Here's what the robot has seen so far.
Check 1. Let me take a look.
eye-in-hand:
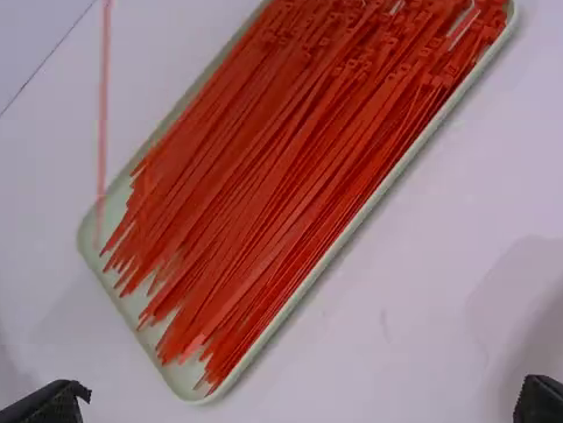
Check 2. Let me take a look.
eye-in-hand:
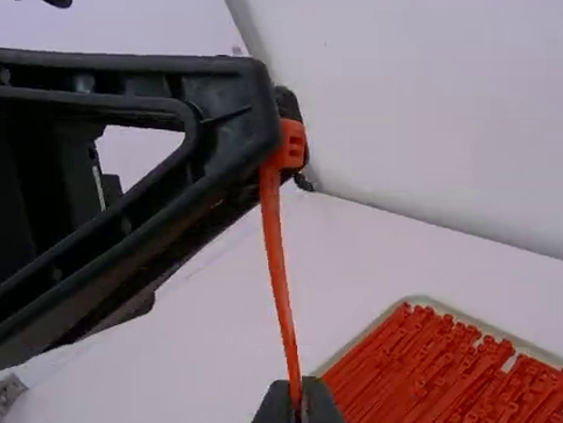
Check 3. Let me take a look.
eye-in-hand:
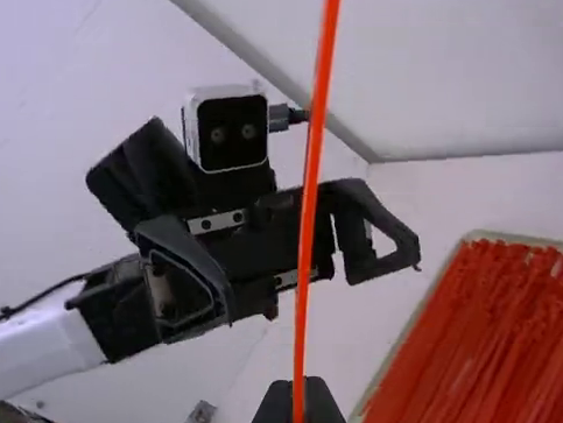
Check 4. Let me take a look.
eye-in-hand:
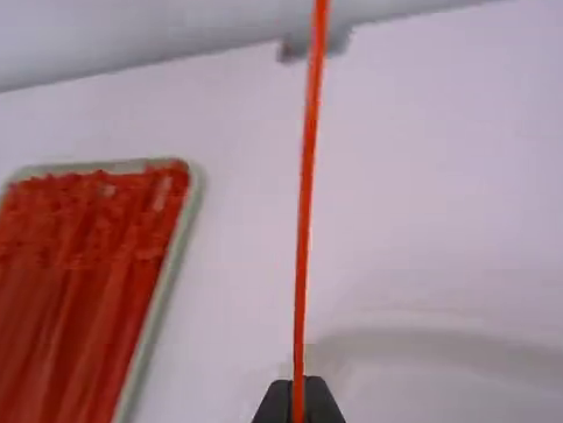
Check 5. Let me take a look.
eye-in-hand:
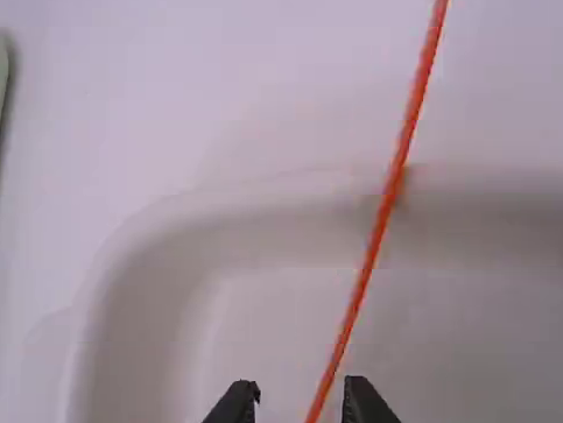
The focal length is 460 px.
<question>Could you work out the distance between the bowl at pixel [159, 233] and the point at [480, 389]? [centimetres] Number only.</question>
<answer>11.3</answer>
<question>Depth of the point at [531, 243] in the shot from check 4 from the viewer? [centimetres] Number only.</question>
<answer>25.7</answer>
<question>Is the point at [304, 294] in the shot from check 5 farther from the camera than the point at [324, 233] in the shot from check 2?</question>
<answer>no</answer>
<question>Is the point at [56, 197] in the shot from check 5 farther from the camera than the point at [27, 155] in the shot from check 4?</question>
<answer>no</answer>
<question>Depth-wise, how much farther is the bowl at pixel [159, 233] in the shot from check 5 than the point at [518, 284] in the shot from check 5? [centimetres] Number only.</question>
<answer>2.2</answer>
